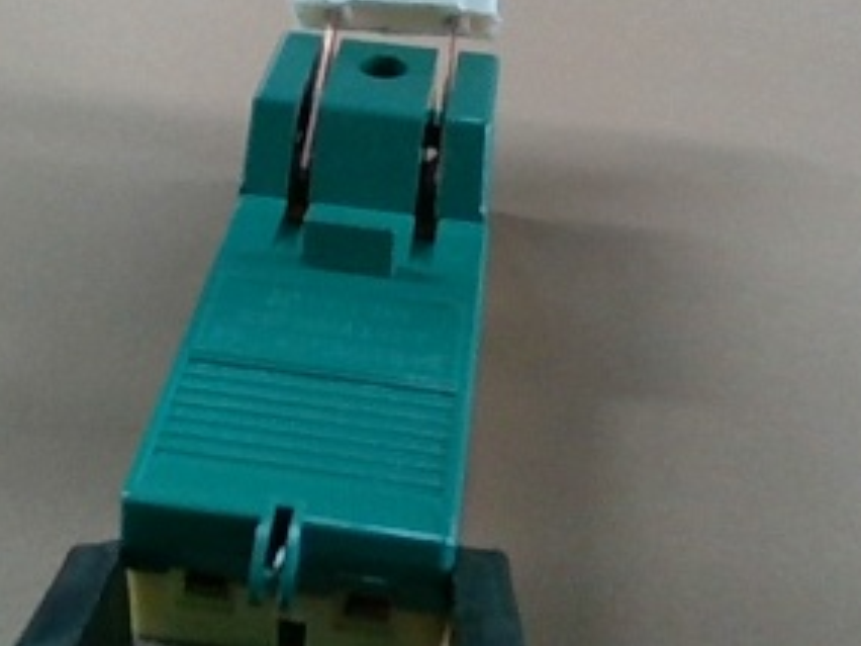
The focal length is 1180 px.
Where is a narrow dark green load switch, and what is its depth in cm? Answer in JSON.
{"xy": [295, 486], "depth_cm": 15.0}
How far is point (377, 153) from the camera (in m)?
0.194
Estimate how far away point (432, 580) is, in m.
0.147
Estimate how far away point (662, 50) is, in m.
0.331
